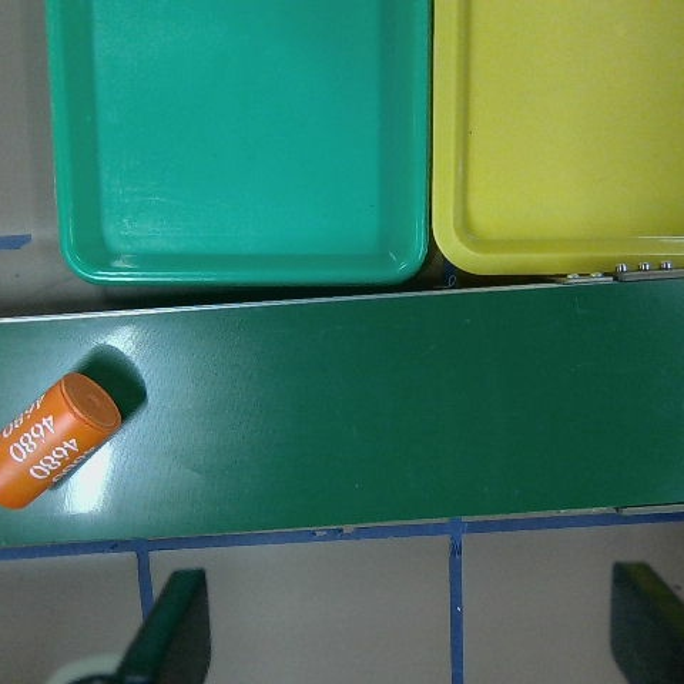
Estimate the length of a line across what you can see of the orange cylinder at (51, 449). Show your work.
True size ≈ 4.6 cm
Edges: (20, 414), (70, 470)
Size in pixels = √((70 − 20)² + (470 − 414)²) = 75 px
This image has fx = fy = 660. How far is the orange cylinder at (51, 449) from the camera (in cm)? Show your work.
Distance from the camera = focal length × true size / size in pixels = 660 × 4.6 / 75 = 40.5 cm
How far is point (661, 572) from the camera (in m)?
0.519
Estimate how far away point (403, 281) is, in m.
0.461
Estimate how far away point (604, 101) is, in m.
0.462
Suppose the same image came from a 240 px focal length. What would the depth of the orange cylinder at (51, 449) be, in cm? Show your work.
Distance from the camera = focal length × true size / size in pixels = 240 × 4.6 / 75 = 14.7 cm
